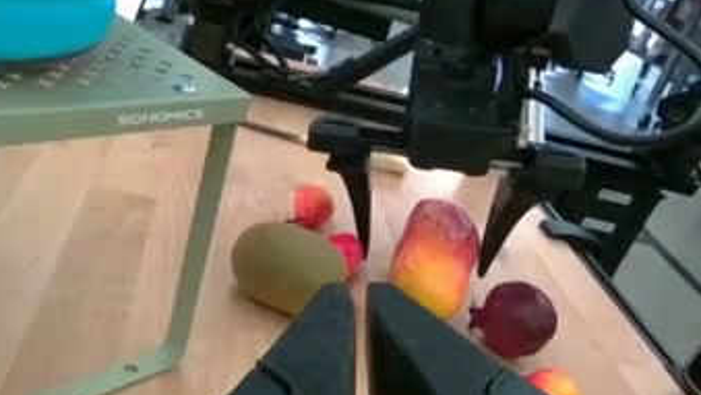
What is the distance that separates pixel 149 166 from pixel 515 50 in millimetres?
293

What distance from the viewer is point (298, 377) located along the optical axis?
7.2 centimetres

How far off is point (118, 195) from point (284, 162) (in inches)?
7.21

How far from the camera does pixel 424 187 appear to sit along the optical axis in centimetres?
66.7

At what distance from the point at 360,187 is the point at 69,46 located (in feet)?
0.852

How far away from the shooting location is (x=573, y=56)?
0.371 m

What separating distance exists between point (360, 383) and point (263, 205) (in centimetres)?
21.3

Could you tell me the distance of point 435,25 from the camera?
0.430 metres

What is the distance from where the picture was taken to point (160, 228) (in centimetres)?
45.5

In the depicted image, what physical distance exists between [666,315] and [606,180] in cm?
205.9

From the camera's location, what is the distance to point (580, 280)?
1.912 feet

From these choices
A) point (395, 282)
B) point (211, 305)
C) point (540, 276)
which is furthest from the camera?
point (540, 276)

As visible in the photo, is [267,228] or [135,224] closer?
[267,228]

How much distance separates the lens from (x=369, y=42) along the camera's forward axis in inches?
46.19

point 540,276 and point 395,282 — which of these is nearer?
point 395,282

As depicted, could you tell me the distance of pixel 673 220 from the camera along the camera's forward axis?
3.679 m

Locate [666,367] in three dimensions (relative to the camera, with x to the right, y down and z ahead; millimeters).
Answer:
(225, 121, 498)

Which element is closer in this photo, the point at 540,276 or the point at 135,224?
the point at 135,224

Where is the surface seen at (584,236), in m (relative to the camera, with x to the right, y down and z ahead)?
(0.220, 0.037, 0.656)

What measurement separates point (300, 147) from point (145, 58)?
379mm

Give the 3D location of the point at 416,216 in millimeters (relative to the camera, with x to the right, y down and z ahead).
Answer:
(46, 13, 482)

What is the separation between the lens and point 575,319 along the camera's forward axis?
1.708 feet

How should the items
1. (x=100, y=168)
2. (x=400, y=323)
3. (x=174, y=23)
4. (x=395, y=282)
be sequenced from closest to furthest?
(x=400, y=323)
(x=395, y=282)
(x=100, y=168)
(x=174, y=23)
